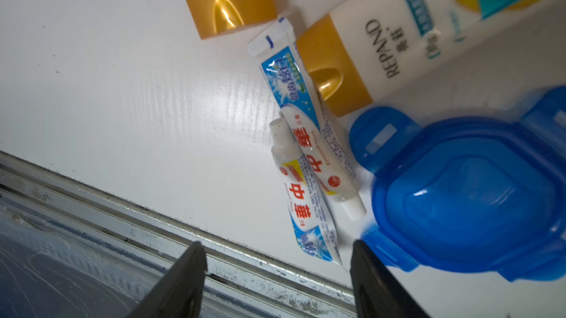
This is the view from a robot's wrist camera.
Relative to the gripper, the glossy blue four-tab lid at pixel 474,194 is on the right.
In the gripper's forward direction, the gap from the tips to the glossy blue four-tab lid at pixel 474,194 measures 1 inch.
